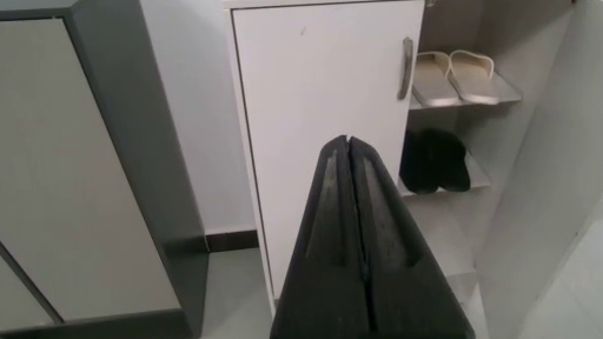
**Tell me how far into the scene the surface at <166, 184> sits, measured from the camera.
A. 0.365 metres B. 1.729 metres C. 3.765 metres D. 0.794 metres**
D

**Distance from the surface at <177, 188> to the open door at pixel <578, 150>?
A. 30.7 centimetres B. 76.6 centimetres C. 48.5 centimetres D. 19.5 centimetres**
B

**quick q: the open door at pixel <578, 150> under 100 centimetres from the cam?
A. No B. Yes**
B

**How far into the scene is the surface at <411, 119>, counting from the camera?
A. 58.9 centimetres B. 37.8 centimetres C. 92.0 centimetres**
C

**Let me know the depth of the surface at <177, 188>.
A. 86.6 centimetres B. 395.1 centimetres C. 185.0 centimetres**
A

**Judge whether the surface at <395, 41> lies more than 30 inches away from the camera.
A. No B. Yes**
A

